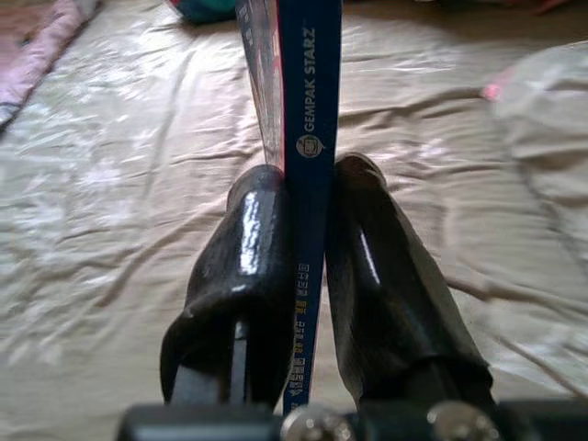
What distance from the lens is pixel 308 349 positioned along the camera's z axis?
119 millimetres

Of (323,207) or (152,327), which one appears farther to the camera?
(152,327)

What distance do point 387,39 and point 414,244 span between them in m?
0.834

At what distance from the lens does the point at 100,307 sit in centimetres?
45.7

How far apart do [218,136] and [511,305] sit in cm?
50.9

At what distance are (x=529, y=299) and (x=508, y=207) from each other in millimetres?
139

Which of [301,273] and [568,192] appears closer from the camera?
[301,273]

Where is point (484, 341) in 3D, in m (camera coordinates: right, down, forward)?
(0.198, 0.126, 0.372)

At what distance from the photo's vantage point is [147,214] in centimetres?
55.1

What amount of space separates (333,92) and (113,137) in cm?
72.2

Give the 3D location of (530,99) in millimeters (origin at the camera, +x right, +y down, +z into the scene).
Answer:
(326, -161, 491)

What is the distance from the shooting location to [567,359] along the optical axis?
0.345m

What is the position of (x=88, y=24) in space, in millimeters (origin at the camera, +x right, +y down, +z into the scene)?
(-563, -541, 1015)

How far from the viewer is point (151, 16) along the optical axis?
100.6cm

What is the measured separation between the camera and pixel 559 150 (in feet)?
1.430

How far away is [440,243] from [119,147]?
1.851ft

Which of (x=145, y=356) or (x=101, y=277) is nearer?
(x=145, y=356)

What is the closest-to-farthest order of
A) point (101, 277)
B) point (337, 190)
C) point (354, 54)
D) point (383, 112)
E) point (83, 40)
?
point (337, 190)
point (101, 277)
point (383, 112)
point (354, 54)
point (83, 40)

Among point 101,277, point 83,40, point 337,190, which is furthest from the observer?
point 83,40

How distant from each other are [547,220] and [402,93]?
330 mm

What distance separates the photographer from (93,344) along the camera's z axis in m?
0.427

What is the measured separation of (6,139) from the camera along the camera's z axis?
2.361 ft

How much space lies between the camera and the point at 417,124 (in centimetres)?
61.0
